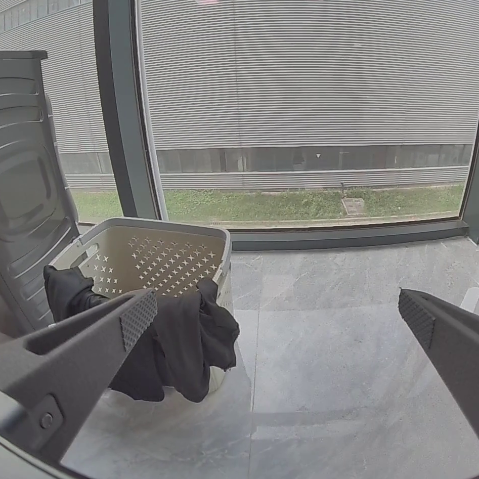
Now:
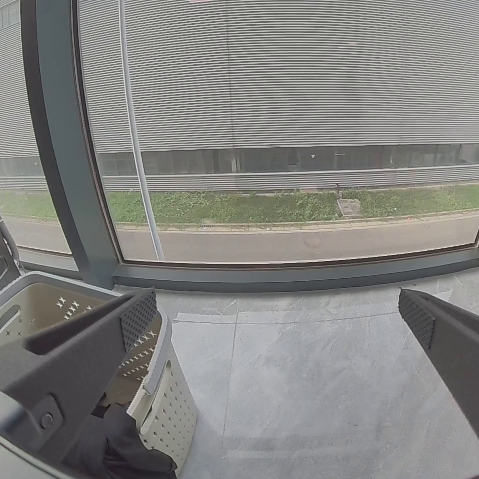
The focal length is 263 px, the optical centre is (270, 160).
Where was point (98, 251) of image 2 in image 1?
hidden
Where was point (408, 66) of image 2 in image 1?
[403, 63]
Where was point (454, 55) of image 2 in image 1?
[443, 54]
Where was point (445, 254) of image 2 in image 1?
[439, 227]
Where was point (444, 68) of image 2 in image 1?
[434, 65]
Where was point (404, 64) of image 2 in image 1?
[400, 62]
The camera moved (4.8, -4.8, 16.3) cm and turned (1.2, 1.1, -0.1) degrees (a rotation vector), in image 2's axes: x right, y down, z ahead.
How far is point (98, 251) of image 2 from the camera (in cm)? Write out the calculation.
Match in image 1: hidden, so can't triangulate
Estimated depth: about 75.1 cm
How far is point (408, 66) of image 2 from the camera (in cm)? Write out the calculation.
Match in image 1: (403, 63)
Lens distortion: too large to triangulate
Estimated depth: about 74.4 cm
